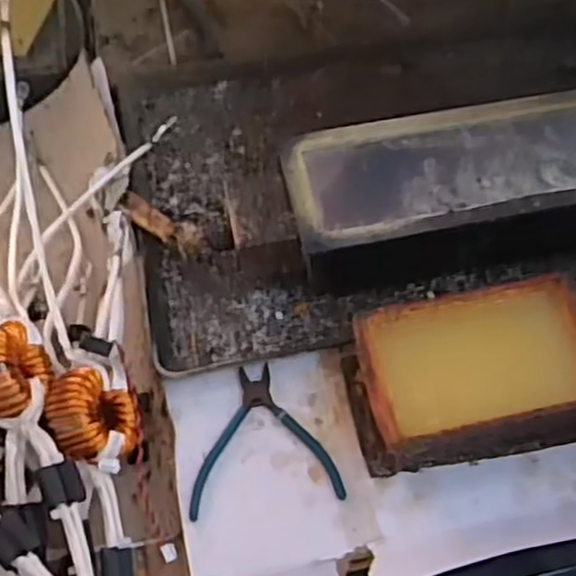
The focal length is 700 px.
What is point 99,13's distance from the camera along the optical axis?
0.986m

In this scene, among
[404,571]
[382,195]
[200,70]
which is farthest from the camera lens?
[200,70]

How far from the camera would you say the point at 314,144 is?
70.2cm

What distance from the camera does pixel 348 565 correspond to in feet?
1.804

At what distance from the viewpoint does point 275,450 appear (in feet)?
1.999

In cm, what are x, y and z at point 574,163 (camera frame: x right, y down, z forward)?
(27.6, -12.0, 66.3)

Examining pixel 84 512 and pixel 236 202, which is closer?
pixel 84 512

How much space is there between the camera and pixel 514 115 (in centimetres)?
71.0

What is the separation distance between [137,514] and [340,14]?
2.225ft

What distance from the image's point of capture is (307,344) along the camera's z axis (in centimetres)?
65.8

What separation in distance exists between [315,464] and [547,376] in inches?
8.27

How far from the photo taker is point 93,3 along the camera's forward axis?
99.5cm

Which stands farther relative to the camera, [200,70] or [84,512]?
[200,70]

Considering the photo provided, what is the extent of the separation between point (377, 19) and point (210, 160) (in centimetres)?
32.0

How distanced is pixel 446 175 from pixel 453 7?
405 mm

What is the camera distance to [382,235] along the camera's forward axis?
62.5 centimetres

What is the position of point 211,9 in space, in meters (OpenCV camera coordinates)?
(-0.088, -0.347, 0.983)

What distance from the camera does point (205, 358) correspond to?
0.669 meters

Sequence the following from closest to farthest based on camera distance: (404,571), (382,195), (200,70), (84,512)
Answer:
(404,571) → (84,512) → (382,195) → (200,70)

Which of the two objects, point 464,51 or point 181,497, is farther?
point 464,51

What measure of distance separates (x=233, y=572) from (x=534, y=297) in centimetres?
34.0

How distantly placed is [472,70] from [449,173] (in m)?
0.277

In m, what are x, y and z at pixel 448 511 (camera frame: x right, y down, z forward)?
(0.133, 0.186, 0.554)
